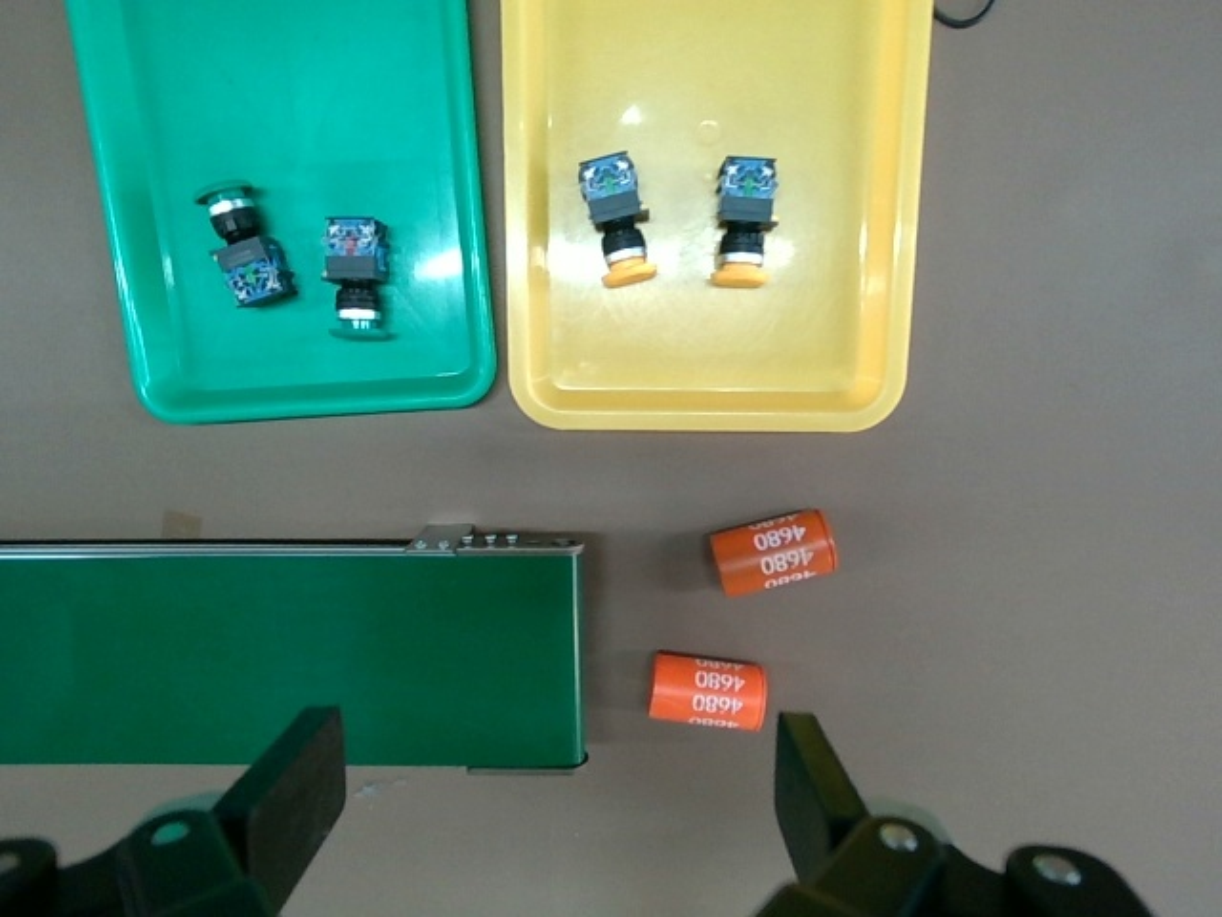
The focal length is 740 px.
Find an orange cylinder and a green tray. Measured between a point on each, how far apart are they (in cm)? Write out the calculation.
Orange cylinder: pixel (787, 549), depth ~ 50.3 cm
Green tray: pixel (329, 104), depth ~ 49.4 cm
Difference across the image ~ 43.2 cm
Depth difference = 50.3 - 49.4 = 0.9 cm
Total distance = sqrt(difference across the image**2 + depth difference**2) = sqrt(43.2**2 + 0.9**2) = 43.2 cm
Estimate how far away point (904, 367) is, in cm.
49.1
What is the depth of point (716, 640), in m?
0.55
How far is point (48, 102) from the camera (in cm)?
49.8
